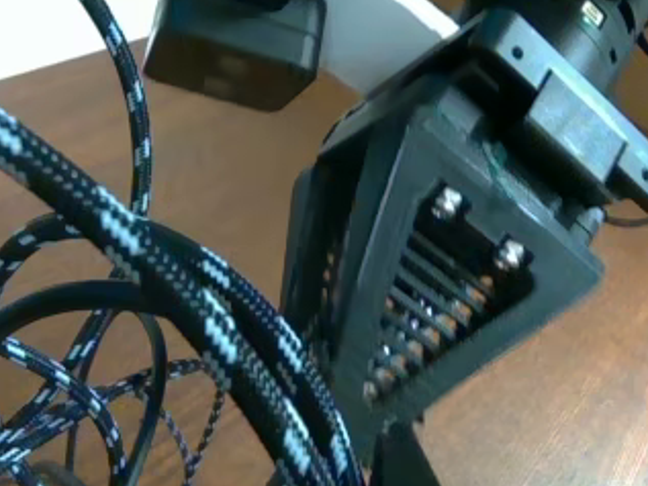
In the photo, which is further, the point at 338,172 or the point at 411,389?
the point at 338,172

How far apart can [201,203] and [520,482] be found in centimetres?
35.2

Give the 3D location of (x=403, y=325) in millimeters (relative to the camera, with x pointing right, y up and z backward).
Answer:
(19, -20, -160)

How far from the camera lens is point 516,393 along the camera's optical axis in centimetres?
53.3

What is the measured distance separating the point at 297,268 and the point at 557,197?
0.075m

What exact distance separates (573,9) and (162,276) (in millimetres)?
163

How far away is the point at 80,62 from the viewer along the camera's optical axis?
2.340 ft

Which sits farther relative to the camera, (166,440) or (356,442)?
(166,440)

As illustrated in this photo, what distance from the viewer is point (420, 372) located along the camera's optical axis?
0.521ft

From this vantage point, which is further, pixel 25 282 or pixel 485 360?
pixel 25 282

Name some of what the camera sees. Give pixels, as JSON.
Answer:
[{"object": "braided cable", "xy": [156, 272]}]

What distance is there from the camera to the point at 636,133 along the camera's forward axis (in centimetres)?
15.8

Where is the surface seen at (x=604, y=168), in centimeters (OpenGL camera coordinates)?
(6.7, 1.8, -15.4)

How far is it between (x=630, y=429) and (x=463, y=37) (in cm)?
48.3

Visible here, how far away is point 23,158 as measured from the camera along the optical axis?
2.45 inches

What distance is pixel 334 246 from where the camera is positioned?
0.192m

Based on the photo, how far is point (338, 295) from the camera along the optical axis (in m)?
0.156

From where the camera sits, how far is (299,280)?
0.192 meters
